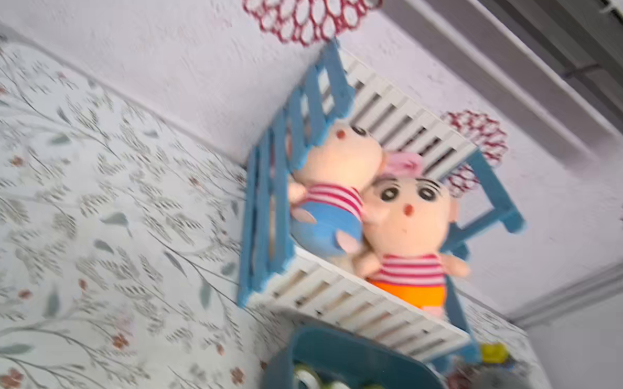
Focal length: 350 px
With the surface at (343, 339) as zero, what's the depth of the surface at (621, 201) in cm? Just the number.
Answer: 36.0
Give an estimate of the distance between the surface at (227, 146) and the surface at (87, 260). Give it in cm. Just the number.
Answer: 33.0
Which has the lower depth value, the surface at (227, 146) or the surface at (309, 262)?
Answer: surface at (309, 262)
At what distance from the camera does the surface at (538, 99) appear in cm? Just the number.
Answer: 62.0
